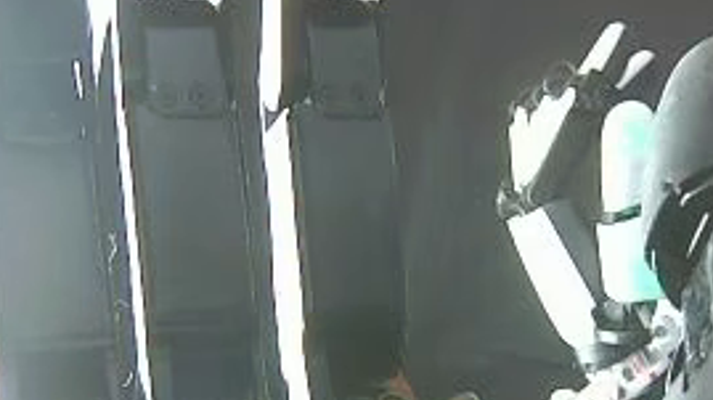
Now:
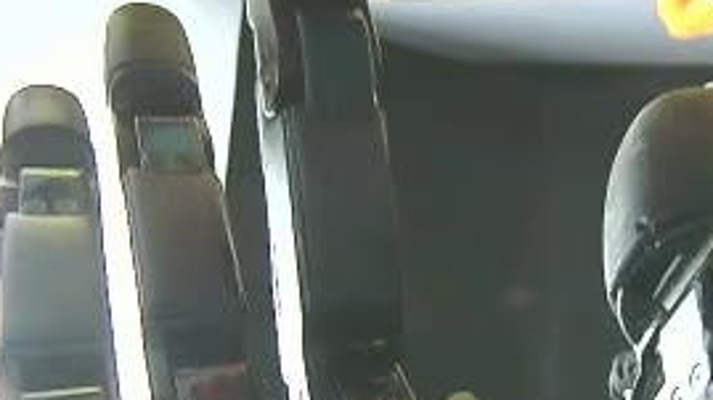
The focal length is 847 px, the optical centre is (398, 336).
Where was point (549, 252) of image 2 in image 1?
[455, 44]
